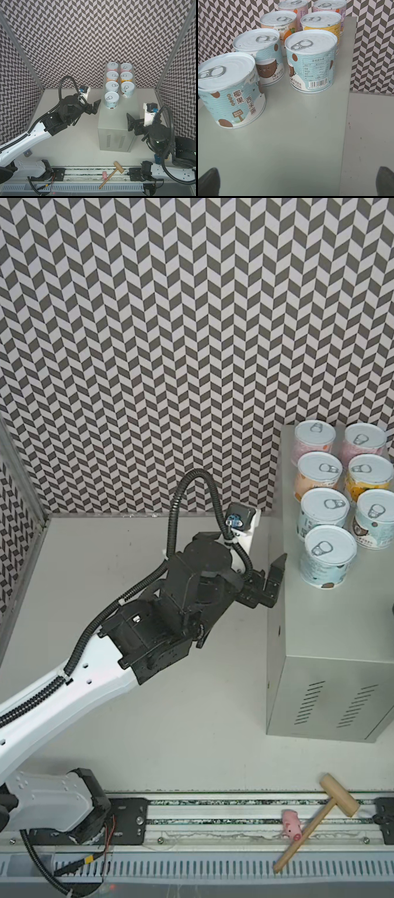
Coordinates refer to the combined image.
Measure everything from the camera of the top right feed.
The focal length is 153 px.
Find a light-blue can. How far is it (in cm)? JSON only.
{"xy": [228, 88], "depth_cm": 16.5}
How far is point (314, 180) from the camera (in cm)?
14.4
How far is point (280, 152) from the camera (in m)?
0.168
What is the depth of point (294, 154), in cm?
16.5
